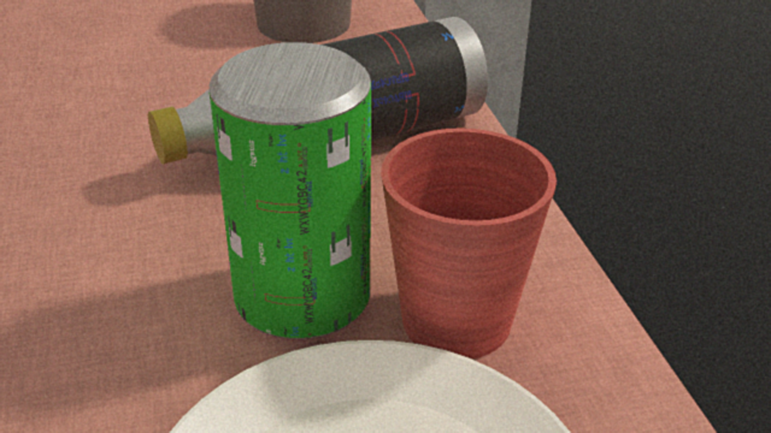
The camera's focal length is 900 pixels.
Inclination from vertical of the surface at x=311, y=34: 4 deg
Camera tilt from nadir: 54 deg
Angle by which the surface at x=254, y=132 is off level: 90 deg
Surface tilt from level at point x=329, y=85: 0 deg
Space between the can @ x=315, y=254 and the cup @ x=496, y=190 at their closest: 6 mm
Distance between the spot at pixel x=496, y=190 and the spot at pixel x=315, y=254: 91 mm
